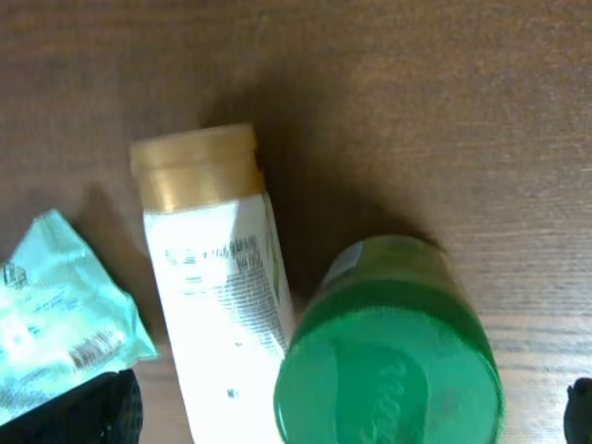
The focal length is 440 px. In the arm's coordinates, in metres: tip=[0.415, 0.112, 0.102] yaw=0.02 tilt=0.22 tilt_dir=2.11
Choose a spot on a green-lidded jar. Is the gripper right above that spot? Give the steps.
Green-lidded jar: at (388, 355)
Spot straight below the gripper: (353, 345)
Offset right in the picture ≈ 0.010 m
Offset up in the picture ≈ -0.002 m
Picture right, in the arm's axes = (cos(yaw), sin(yaw)) = (cos(0.02), sin(0.02)) = (1.000, 0.020)
Picture up, in the arm's axes = (-sin(yaw), cos(yaw)) = (-0.020, 1.000)
Move = offset right × picture right + offset up × picture up = 0.010 × (1.000, 0.020) + (-0.002) × (-0.020, 1.000) = (0.010, -0.002) m
Target = tip + move = (0.415, 0.112) + (0.010, -0.002) = (0.425, 0.110) m
Length of the move = √(0.010² + (-0.002)²) = 0.010 m
Lined up (within 0.02 m)? 0.010 < 0.02, so yes
